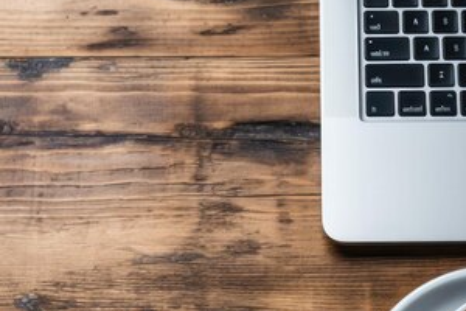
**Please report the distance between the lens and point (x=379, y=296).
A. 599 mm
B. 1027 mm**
B. 1027 mm

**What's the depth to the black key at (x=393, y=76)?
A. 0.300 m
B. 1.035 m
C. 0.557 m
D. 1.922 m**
B. 1.035 m

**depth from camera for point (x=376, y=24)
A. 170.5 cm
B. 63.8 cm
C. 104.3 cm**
C. 104.3 cm

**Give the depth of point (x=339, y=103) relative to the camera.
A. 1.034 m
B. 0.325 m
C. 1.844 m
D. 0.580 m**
A. 1.034 m

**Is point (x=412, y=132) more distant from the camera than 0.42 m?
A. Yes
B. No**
A. Yes

